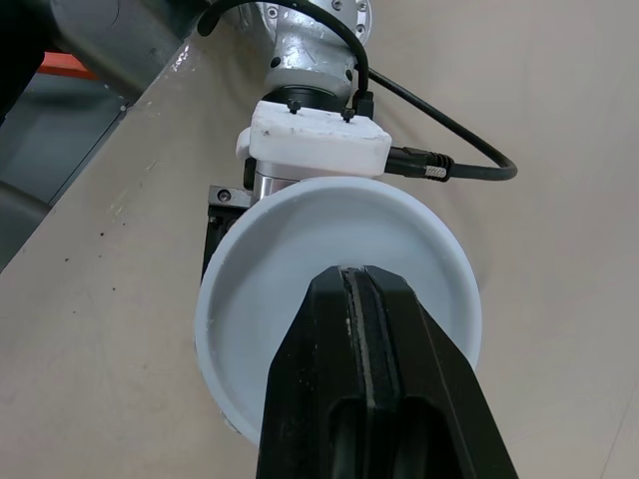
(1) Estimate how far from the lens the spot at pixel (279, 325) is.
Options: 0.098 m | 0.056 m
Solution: 0.098 m
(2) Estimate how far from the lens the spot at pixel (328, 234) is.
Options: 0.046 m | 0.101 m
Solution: 0.101 m
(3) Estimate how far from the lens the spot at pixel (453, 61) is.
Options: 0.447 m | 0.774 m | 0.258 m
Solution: 0.258 m
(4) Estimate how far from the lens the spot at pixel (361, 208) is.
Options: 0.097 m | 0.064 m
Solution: 0.097 m
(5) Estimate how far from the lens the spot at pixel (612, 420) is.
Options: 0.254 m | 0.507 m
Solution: 0.254 m
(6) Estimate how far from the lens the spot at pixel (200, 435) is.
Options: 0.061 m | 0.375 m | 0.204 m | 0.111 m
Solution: 0.204 m
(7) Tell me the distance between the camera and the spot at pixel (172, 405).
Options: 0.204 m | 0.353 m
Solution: 0.204 m
